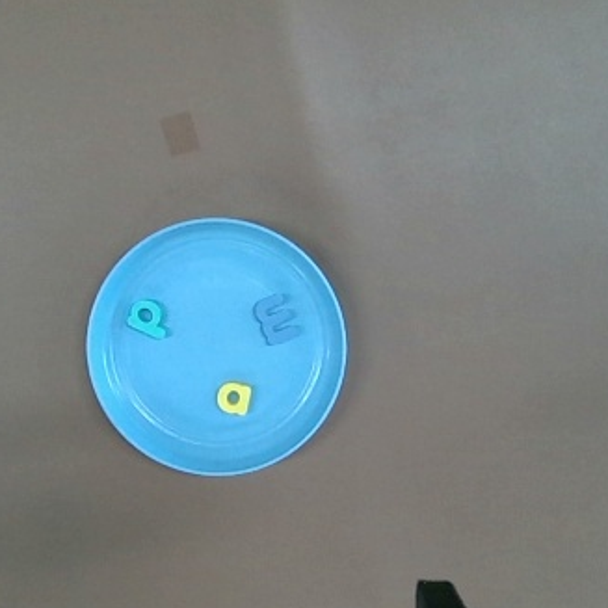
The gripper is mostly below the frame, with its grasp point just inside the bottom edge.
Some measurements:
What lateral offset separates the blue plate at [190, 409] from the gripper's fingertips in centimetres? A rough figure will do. left by 4 centimeters
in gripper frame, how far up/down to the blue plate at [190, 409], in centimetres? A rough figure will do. down by 4 centimeters
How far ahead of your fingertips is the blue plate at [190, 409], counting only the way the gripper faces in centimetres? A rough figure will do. 41 centimeters
